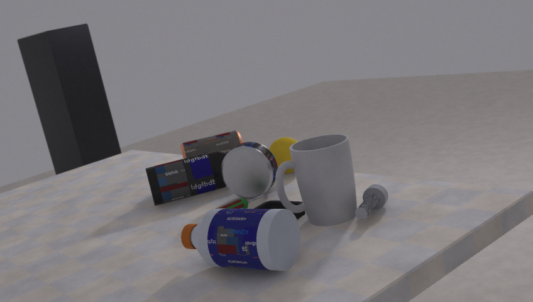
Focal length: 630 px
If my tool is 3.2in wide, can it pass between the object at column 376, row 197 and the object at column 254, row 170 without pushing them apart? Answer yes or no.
yes
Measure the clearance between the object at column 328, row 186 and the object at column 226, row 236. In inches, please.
about 2.6in
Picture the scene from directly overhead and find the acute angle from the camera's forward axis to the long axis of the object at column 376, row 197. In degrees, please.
about 30°
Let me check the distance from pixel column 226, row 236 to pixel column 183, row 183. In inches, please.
about 13.9in
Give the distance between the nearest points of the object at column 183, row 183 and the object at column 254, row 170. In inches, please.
about 1.3in
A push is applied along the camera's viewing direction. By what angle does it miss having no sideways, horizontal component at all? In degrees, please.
about 77°
